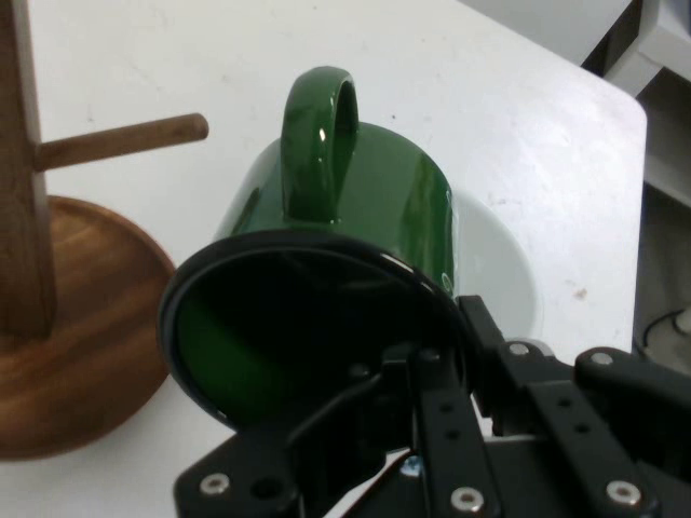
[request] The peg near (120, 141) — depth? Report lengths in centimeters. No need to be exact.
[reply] 23 centimeters
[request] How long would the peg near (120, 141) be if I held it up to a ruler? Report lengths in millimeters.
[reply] 62 millimeters
